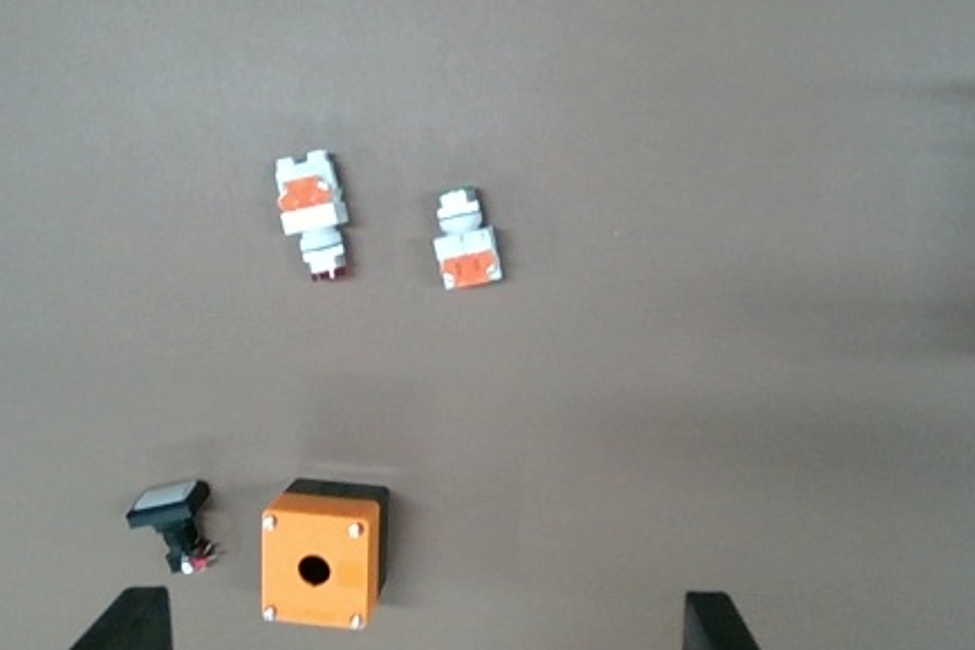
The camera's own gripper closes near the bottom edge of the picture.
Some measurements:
[request] gripper pushed 0.19 m where it points... still short of the orange box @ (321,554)? (Y/N)
[reply] Y
[request] Gripper needs to go left or right to reach the orange box? Use a full sentence.
[reply] The orange box lies to the gripper's left.
